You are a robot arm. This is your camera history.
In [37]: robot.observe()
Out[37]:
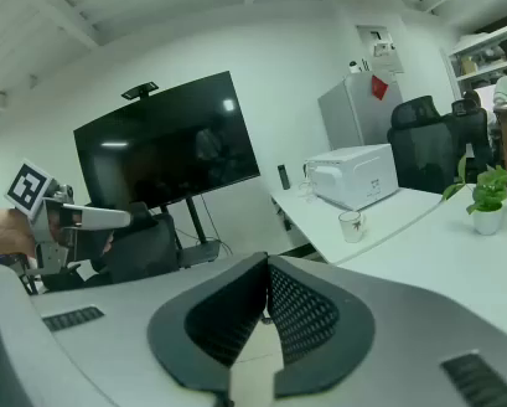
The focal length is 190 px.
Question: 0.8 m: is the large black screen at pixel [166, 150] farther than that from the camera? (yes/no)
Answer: yes

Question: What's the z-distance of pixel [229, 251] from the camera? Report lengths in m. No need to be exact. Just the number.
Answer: 1.8

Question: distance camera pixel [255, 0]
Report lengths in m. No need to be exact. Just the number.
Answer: 1.2

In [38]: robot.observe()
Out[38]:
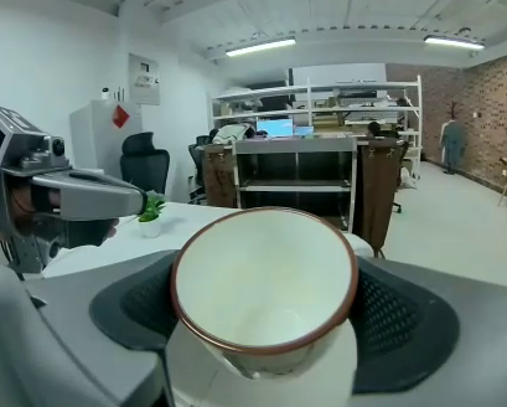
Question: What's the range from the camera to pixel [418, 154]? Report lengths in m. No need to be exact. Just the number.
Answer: 2.6

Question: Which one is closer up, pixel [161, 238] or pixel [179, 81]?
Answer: pixel [161, 238]

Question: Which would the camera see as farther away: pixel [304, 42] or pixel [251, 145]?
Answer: pixel [304, 42]

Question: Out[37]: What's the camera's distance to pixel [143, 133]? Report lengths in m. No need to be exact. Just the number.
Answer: 1.0

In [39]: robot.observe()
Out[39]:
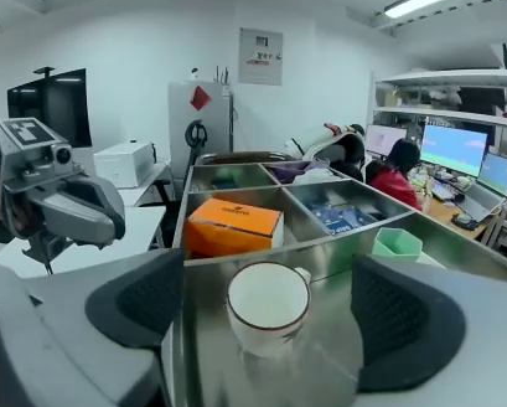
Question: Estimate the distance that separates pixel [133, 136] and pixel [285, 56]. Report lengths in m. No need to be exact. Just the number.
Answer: 1.9

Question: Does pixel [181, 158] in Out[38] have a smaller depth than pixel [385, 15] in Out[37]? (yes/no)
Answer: no

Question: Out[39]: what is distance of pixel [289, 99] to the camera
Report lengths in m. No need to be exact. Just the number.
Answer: 1.8

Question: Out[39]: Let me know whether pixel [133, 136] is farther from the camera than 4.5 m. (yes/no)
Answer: no

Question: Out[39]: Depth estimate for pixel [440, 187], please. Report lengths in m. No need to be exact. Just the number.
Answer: 1.1

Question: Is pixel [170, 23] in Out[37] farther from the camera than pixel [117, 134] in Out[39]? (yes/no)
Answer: no

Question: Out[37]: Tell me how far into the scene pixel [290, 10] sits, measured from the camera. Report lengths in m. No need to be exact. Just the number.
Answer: 1.3

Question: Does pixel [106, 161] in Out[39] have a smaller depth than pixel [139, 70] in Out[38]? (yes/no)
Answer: yes

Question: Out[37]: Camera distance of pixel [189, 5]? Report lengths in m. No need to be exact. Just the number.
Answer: 1.2

